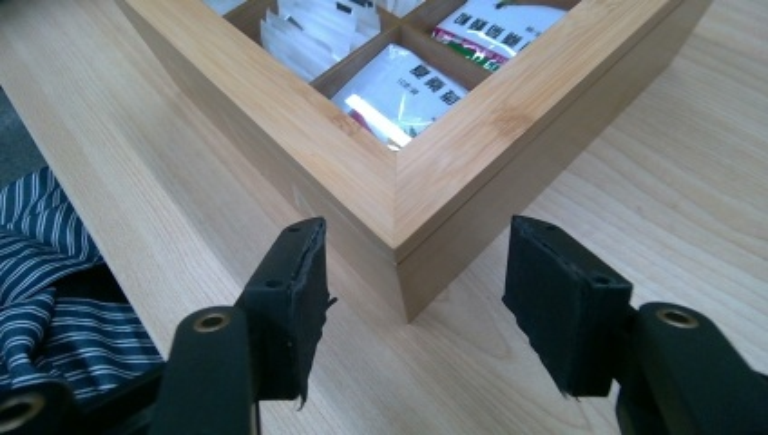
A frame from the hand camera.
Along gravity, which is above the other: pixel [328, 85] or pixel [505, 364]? Of pixel [328, 85] and pixel [505, 364], pixel [328, 85] is higher.
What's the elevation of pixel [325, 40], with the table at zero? Measured up from the table, pixel [325, 40] is at 0.070 meters.
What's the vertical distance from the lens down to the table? The camera is 0.185 meters above the table.
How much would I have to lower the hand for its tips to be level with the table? The fingertips are 0.082 meters off the table.
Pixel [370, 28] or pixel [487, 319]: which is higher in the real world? The one that's higher is pixel [370, 28].
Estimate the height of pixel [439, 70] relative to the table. Measured up from the table, pixel [439, 70] is at 0.066 meters.
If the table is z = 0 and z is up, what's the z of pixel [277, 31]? Pixel [277, 31] is 0.070 meters above the table.
